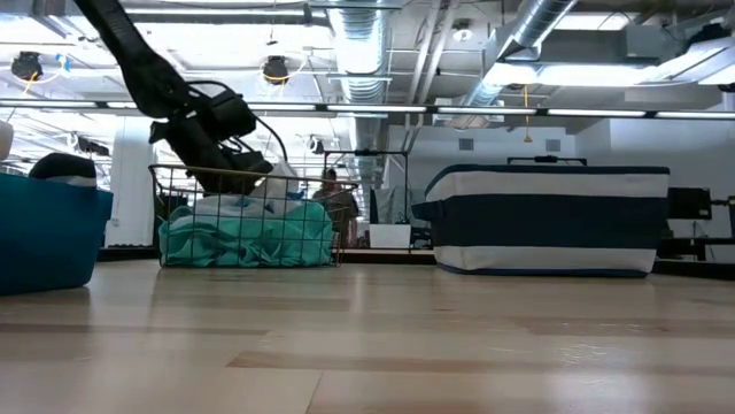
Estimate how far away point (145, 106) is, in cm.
52.2
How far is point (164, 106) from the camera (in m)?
0.522
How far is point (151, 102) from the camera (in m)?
0.508
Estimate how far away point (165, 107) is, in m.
0.523
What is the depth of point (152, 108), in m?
0.518
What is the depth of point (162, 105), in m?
0.520
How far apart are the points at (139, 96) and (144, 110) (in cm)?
2.3
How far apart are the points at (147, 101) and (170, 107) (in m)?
0.028
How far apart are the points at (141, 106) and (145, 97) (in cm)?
2.6
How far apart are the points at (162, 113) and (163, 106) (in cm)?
1.1
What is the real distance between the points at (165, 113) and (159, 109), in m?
0.011
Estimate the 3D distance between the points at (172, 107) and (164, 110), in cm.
1.3
